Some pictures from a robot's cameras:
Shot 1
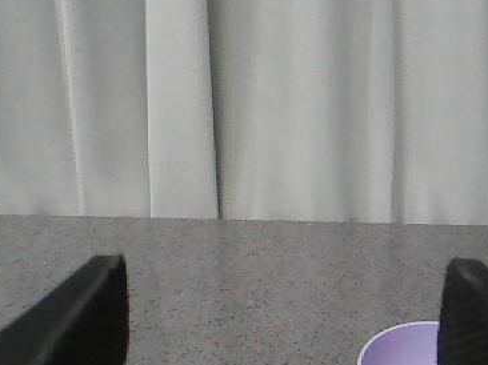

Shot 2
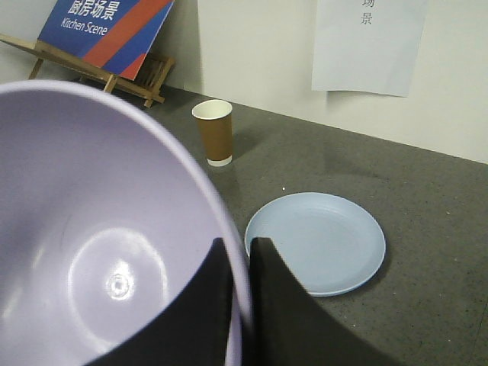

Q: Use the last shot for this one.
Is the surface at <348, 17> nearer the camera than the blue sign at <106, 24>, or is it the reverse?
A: surface at <348, 17>
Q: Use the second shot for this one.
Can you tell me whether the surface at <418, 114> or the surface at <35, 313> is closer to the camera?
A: surface at <35, 313>
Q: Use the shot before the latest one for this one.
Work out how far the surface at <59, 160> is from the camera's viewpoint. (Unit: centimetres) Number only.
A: 90.6
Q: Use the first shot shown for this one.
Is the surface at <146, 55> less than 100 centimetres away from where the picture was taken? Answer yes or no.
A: yes
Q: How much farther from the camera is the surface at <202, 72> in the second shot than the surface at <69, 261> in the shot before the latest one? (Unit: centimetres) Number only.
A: 35.2
